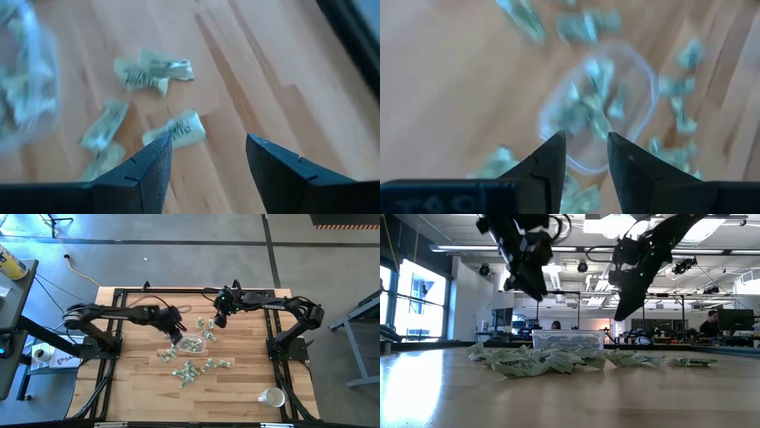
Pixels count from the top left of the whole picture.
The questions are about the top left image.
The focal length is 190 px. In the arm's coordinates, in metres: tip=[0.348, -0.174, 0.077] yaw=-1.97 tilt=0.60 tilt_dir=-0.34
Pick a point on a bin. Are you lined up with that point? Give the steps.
Bin: pixel (36, 89)
Where the gripper would land, going straight down: (206, 146)
Error right in the image: about -0.177 m
Error up in the image: about 0.058 m
Image right, in the arm's axes = (cos(yaw), sin(yaw)) = (cos(-1.97), sin(-1.97)) = (-0.389, -0.921)
Image up, in the arm's axes = (-sin(yaw), cos(yaw)) = (0.921, -0.389)
Move = error right * image right + error up * image up = -0.177 * (-0.389, -0.921) + 0.058 * (0.921, -0.389) = (0.122, 0.140) m
Target = tip + move = (0.348, -0.174) + (0.122, 0.140) = (0.470, -0.034) m
Length of the move = sqrt(0.122^2 + 0.140^2) = 0.186 m
Lined up (within 0.02 m)? 0.186 >= 0.02, so no
